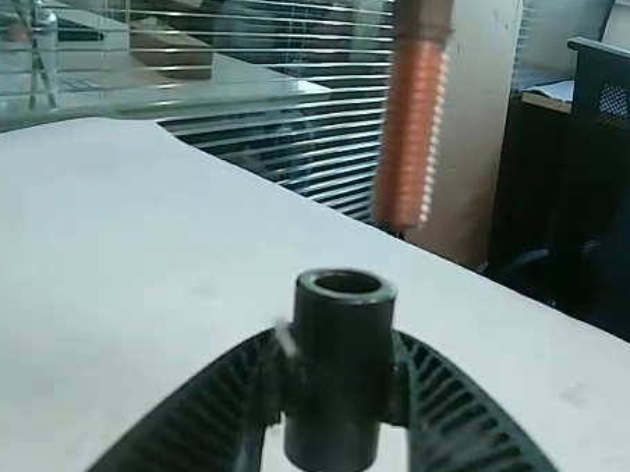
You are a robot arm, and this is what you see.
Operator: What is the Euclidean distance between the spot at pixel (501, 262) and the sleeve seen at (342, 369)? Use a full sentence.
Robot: The Euclidean distance from the spot at pixel (501, 262) to the sleeve seen at (342, 369) measures 1565mm.
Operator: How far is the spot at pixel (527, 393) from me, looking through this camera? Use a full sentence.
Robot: The distance between the lens and the spot at pixel (527, 393) is 369mm.
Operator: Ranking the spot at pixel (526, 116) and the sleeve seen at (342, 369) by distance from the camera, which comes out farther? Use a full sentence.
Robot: Comparing the sleeve seen at (342, 369) and the spot at pixel (526, 116), the more distant object is the spot at pixel (526, 116).
